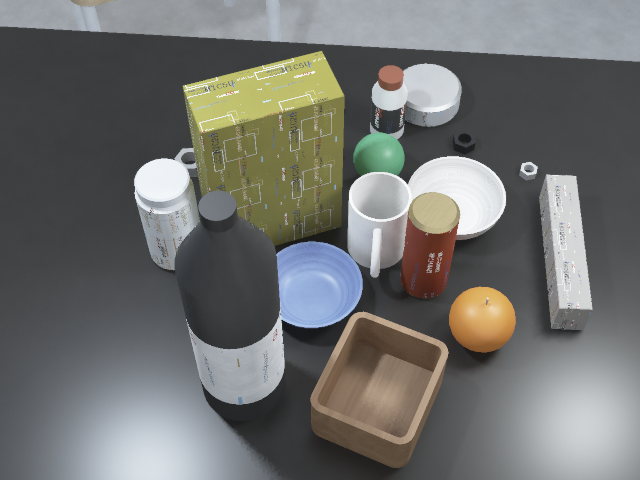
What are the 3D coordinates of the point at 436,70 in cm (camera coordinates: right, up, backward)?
(15.0, 21.8, -122.0)

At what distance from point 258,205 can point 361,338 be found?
0.182 meters

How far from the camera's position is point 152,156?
118.5cm

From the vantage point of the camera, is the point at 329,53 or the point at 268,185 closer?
the point at 268,185

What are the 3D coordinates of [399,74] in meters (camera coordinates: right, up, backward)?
(0.095, 0.197, -1.130)

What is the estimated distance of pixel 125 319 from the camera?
3.447 feet

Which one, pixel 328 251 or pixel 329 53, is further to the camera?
pixel 329 53

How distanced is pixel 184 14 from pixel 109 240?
58.21 inches

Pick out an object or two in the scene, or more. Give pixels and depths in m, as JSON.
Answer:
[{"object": "mug", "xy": [377, 233], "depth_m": 1.017}, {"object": "can", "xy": [431, 95], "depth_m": 1.195}]

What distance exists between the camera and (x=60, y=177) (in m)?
1.166

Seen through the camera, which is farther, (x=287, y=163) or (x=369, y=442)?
(x=287, y=163)

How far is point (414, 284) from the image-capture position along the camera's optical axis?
41.04 inches

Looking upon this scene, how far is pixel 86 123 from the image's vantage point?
47.91 inches

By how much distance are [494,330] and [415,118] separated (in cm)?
33.6

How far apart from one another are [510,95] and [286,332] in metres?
0.455

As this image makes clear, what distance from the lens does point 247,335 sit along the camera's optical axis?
0.840 metres

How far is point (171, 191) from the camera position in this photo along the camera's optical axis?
0.984 metres

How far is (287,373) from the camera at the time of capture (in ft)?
3.320
